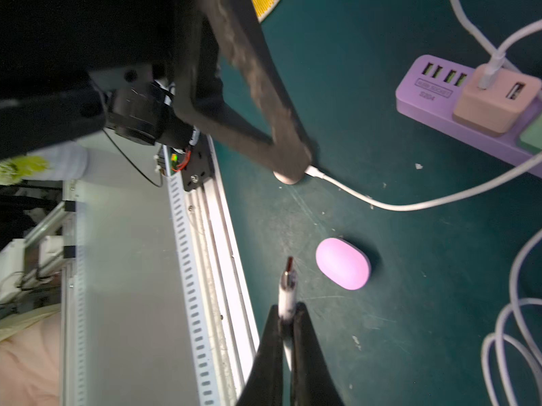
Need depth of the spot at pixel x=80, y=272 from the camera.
That's 61.6 centimetres.
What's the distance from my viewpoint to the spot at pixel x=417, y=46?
The camera is 24.9 centimetres from the spot at pixel x=417, y=46.
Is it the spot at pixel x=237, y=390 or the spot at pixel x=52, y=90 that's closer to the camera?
It looks like the spot at pixel x=52, y=90 is nearer.
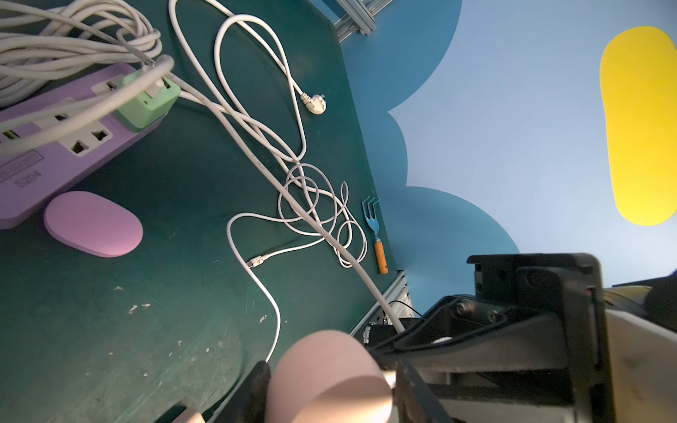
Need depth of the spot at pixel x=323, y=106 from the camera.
That's 48.6 centimetres.
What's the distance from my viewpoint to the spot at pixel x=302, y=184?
The camera is 42.1 centimetres from the spot at pixel x=302, y=184.
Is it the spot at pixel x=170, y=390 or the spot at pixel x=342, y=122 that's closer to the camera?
It looks like the spot at pixel x=170, y=390 is nearer.
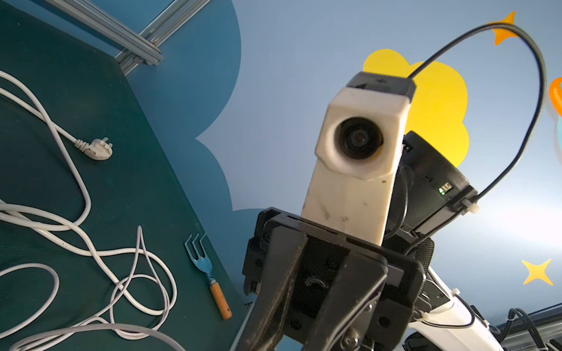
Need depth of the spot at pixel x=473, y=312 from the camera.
That's 33.6 centimetres.
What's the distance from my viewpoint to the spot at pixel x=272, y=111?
The camera is 67.0 centimetres from the spot at pixel x=272, y=111.
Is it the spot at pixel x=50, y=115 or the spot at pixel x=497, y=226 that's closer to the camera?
It looks like the spot at pixel x=50, y=115 is nearer.
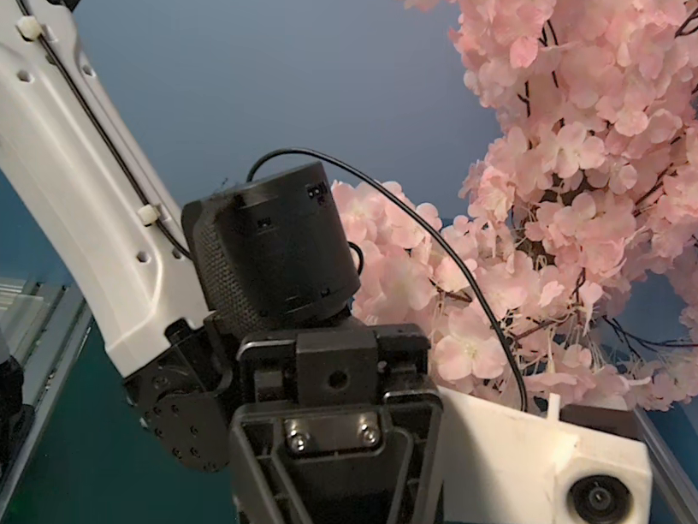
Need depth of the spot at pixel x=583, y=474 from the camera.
That's 18.8 centimetres.
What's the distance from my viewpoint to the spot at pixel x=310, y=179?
The camera is 25.8 centimetres from the spot at pixel x=310, y=179.
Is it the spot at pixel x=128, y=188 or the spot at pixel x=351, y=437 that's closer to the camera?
It looks like the spot at pixel x=351, y=437 is nearer.
